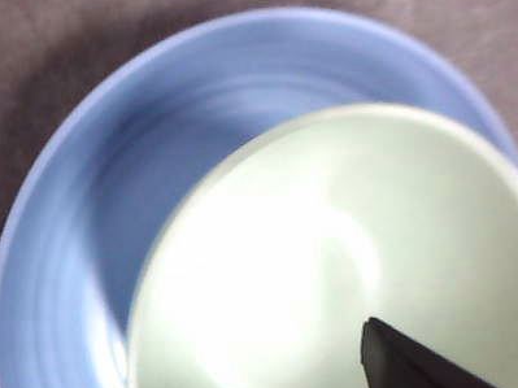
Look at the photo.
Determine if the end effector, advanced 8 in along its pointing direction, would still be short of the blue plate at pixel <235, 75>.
Nope
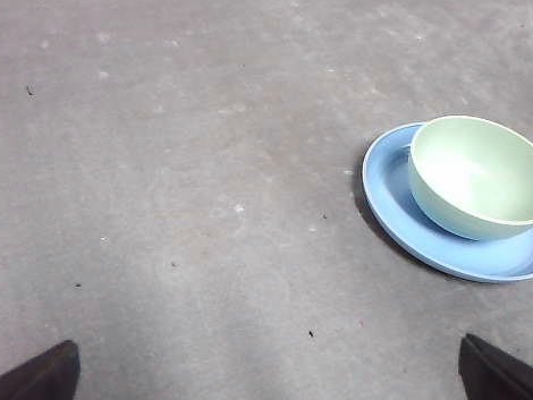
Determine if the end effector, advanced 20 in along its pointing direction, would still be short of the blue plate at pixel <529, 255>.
Nope
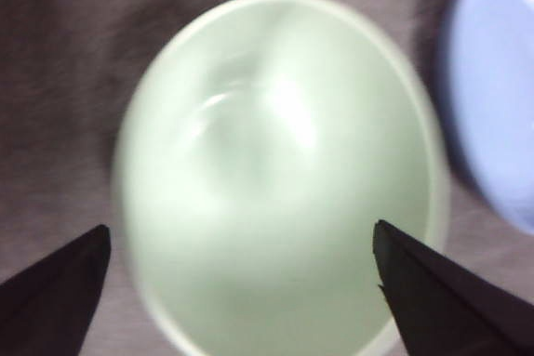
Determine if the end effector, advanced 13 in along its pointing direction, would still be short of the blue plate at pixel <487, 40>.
Nope
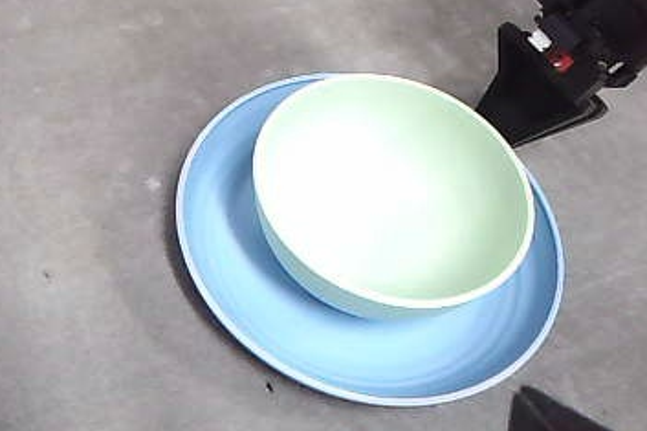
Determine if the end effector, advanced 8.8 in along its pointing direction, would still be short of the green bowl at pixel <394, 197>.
Yep
